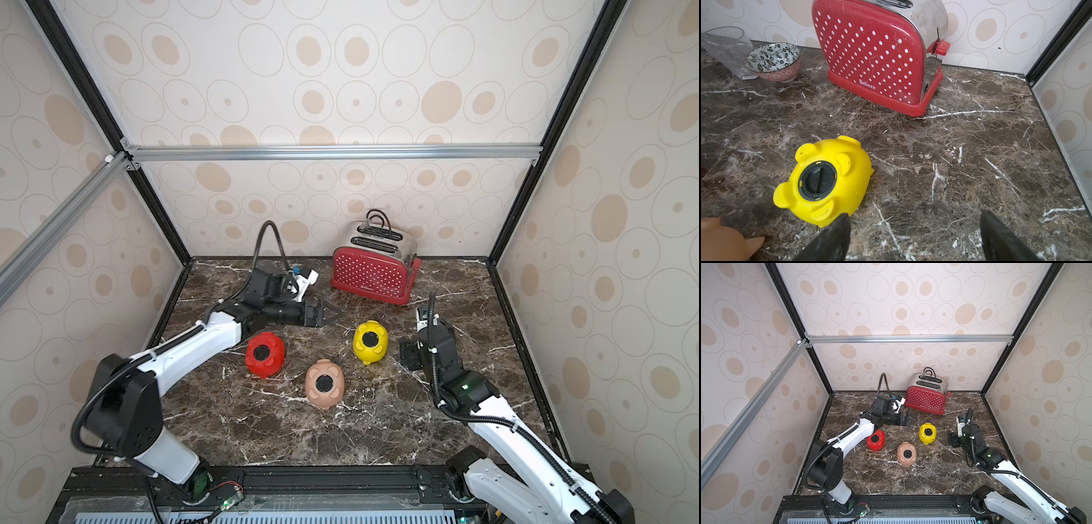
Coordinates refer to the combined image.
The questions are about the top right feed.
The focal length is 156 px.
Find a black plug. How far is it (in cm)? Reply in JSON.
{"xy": [817, 180], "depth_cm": 20.2}
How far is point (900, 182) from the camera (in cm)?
29.7
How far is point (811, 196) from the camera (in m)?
0.192
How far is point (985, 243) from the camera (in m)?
0.087
